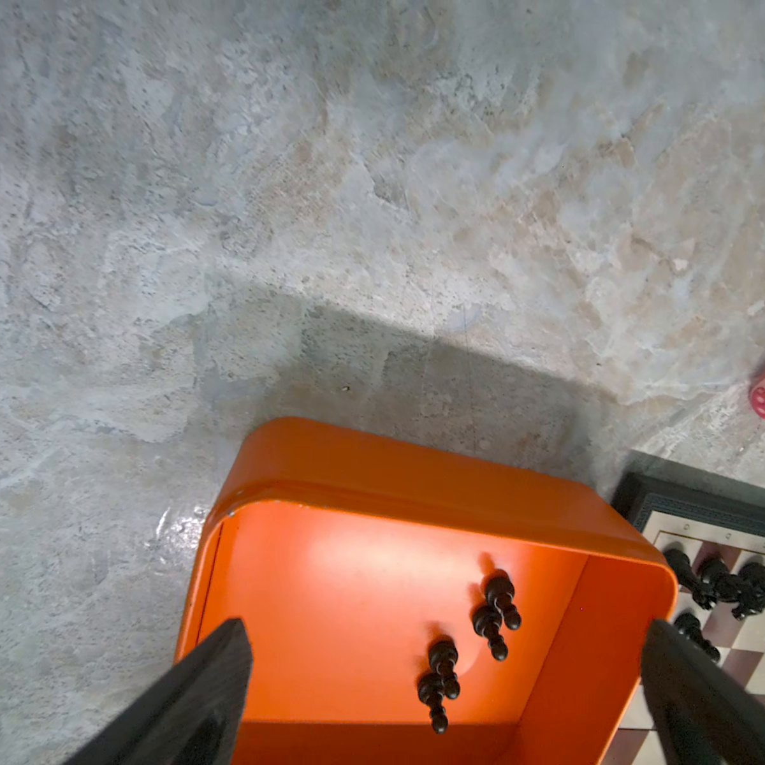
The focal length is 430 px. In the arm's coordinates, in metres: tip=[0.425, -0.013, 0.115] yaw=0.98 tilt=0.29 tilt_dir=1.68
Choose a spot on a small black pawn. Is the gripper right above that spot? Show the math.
Small black pawn: pixel (484, 619)
Spot straight below the gripper: (407, 519)
Gap right in the picture ≈ 0.045 m
Gap up in the picture ≈ -0.089 m
Picture right, in the arm's axes = (cos(yaw), sin(yaw)) = (cos(0.98), sin(0.98)) = (0.557, 0.830)
Picture up, in the arm's axes = (-sin(yaw), cos(yaw)) = (-0.830, 0.557)
Move = gap right · picture right + gap up · picture up = 0.045 · (0.557, 0.830) + (-0.089) · (-0.830, 0.557) = (0.099, -0.012) m
Goal = tip + move = (0.425, -0.013) + (0.099, -0.012) = (0.524, -0.025) m
Distance to move = √(0.099² + (-0.012)²) = 0.100 m
Lined up (within 0.02 m)? 0.100 ≥ 0.02, so no
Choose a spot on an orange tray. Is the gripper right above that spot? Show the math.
Orange tray: pixel (357, 532)
Spot straight below the gripper: (407, 519)
Gap right in the picture ≈ -0.015 m
Gap up in the picture ≈ -0.035 m
Picture right, in the arm's axes = (cos(yaw), sin(yaw)) = (cos(0.98), sin(0.98)) = (0.557, 0.830)
Picture up, in the arm's axes = (-sin(yaw), cos(yaw)) = (-0.830, 0.557)
Move = gap right · picture right + gap up · picture up = -0.015 · (0.557, 0.830) + (-0.035) · (-0.830, 0.557) = (0.021, -0.032) m
Goal = tip + move = (0.425, -0.013) + (0.021, -0.032) = (0.446, -0.045) m
Distance to move = √(0.021² + (-0.032)²) = 0.038 m
Lined up (within 0.02 m)? 0.038 ≥ 0.02, so no
